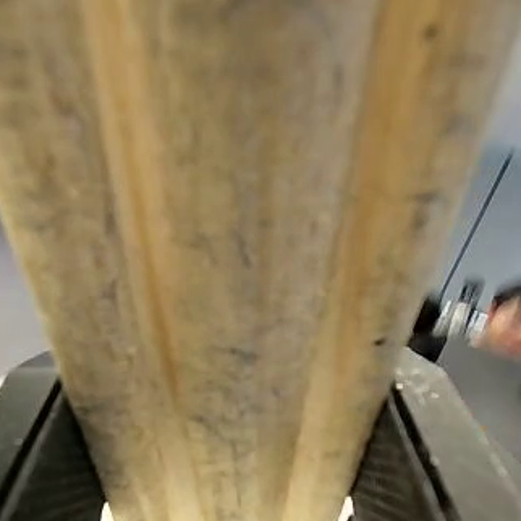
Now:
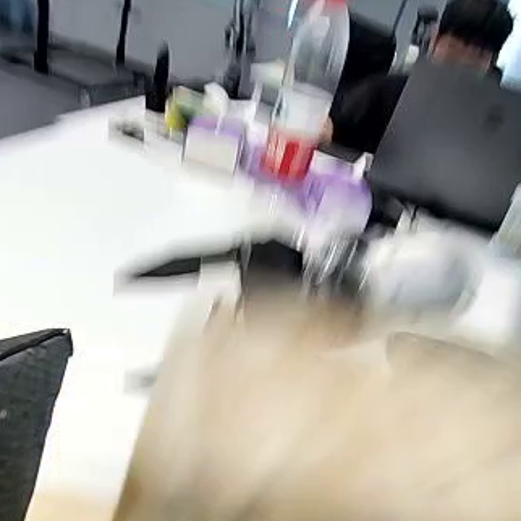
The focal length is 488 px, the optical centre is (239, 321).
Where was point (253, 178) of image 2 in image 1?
hidden
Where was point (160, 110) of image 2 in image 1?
hidden
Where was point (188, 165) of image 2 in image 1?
hidden
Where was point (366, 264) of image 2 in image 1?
out of view
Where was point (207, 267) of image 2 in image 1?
hidden
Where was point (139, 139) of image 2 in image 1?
hidden
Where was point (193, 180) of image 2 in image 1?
hidden
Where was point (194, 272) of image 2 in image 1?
hidden
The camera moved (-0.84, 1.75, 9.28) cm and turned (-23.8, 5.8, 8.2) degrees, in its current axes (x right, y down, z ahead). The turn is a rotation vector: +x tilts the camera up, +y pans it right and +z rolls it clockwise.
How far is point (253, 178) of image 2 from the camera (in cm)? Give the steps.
In image 1: hidden, so can't triangulate
Estimated depth ≈ 89.4 cm
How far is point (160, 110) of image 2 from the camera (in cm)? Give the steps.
In image 1: hidden, so can't triangulate
Estimated depth ≈ 109.5 cm
